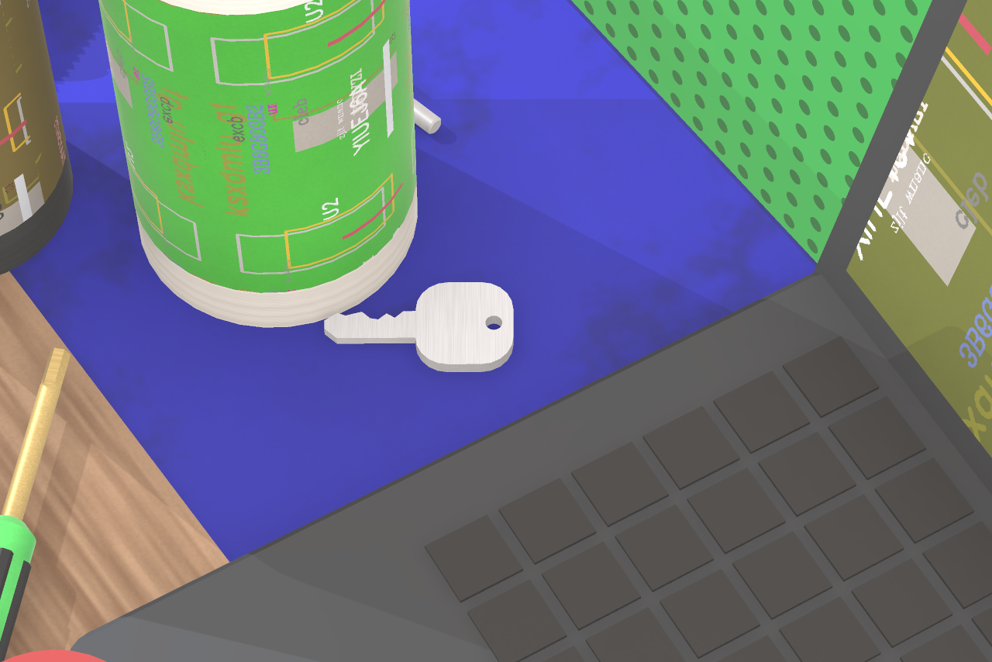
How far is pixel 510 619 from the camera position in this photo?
66.6 centimetres

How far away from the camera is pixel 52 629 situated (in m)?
0.68

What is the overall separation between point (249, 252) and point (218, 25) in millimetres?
83

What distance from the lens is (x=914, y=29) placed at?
111.4 cm

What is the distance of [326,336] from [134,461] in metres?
0.06

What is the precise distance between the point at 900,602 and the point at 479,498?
97 mm

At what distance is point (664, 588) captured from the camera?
67.1 centimetres

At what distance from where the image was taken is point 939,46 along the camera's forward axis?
0.65 metres

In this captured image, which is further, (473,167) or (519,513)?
(473,167)

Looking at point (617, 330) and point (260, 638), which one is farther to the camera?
point (617, 330)

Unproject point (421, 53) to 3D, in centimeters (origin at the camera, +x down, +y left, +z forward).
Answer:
(-7.0, 1.9, 77.0)

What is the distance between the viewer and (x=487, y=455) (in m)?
0.69

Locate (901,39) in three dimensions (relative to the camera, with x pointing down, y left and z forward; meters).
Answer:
(-0.108, -0.151, 1.126)

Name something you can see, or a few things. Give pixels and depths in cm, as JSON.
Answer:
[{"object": "key", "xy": [442, 327], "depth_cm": 72.0}]

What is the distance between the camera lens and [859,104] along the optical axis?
1180mm

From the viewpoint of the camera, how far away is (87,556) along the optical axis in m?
0.69
